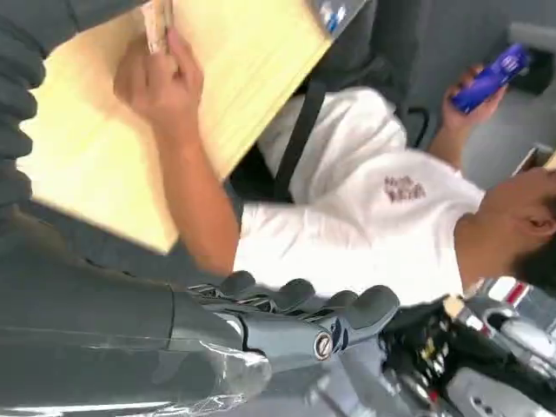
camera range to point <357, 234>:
25.2 in
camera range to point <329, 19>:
24.0 in
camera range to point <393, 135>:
33.8 in
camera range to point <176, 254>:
66.0 in
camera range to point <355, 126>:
33.6 in
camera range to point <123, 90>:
17.2 in
